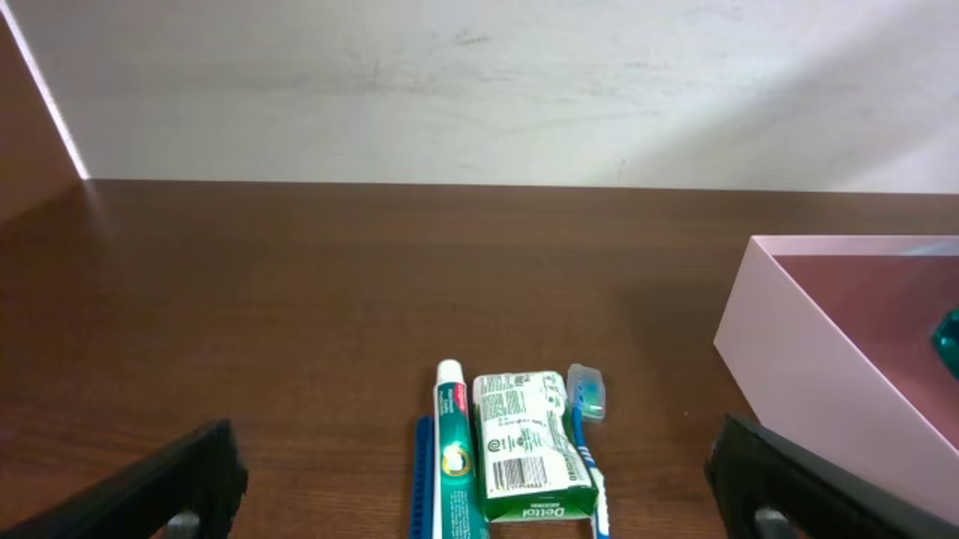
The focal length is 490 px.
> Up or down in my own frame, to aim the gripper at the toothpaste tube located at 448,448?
down
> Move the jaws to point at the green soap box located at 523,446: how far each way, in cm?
right 2.3, down 12.0
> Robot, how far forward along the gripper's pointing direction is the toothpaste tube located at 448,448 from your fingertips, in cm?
12.6
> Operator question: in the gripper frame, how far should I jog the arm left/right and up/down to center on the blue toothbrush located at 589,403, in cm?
right 6.9, down 13.6
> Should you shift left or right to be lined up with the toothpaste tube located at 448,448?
left
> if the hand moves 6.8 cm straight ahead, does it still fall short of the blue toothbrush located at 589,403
yep
